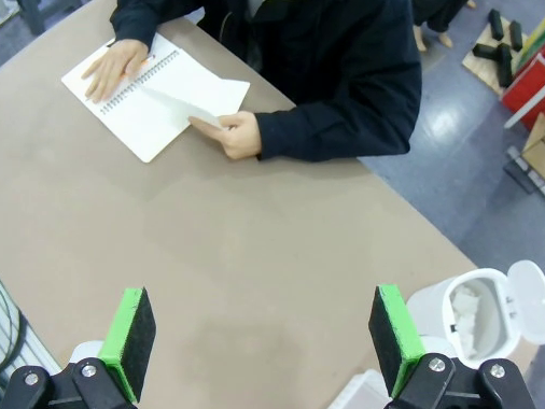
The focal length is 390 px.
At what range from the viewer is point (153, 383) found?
0.52 metres

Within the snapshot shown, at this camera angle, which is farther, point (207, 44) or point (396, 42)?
point (207, 44)

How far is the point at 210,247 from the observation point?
0.60 meters

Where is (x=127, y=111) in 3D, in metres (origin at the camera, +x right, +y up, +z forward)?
(-0.264, 0.167, 0.665)

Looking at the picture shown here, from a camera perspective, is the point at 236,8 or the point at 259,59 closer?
the point at 236,8

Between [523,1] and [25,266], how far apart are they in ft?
11.54

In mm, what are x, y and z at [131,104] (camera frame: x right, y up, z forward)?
(-258, 180, 669)

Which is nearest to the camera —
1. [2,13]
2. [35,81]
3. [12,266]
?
[12,266]

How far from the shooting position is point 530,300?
0.42m

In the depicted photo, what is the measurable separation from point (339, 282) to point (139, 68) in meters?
0.52

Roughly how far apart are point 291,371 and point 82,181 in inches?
18.00

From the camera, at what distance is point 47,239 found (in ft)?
1.89

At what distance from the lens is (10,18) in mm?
1782

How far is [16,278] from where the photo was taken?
1.793 ft

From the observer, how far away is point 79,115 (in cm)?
65.6

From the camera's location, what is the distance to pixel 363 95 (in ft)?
2.04

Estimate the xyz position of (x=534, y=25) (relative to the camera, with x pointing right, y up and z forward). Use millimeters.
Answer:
(1983, 1384, 2289)

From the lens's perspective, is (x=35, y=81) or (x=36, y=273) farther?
(x=35, y=81)

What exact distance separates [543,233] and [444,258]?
150.0 centimetres

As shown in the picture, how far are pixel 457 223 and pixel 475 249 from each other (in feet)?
0.48

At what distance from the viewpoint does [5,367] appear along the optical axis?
0.61 m

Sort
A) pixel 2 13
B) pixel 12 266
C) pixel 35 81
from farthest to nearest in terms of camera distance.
pixel 2 13, pixel 35 81, pixel 12 266

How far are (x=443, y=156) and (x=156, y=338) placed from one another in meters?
1.62
